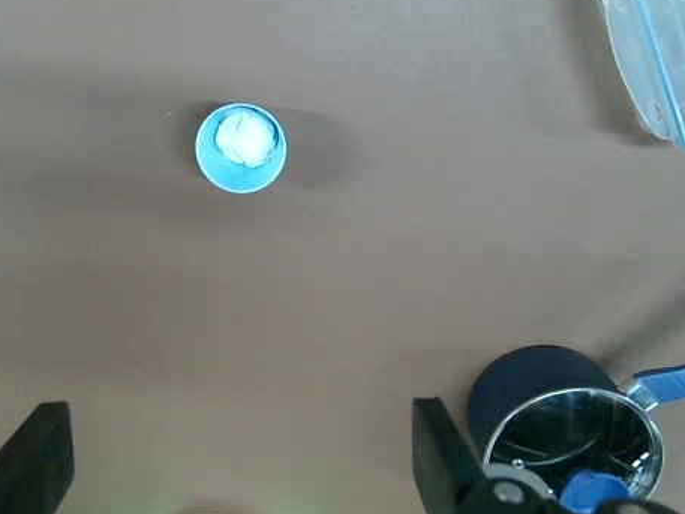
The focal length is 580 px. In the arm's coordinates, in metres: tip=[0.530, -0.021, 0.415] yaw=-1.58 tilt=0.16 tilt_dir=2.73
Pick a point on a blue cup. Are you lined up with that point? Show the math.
Blue cup: pixel (234, 177)
Spot straight below the gripper: (293, 145)
Error right in the picture ≈ -0.053 m
Error up in the picture ≈ -0.021 m
Picture right, in the arm's axes = (cos(yaw), sin(yaw)) = (cos(-1.58), sin(-1.58)) = (-0.009, -1.000)
Picture up, in the arm's axes = (-sin(yaw), cos(yaw)) = (1.000, -0.009)
Move = error right * picture right + error up * picture up = -0.053 * (-0.009, -1.000) + (-0.021) * (1.000, -0.009) = (-0.021, 0.053) m
Goal = tip + move = (0.530, -0.021) + (-0.021, 0.053) = (0.509, 0.032) m
Distance to move = sqrt((-0.021)^2 + 0.053^2) = 0.057 m
Lined up (within 0.02 m)? 0.057 >= 0.02, so no
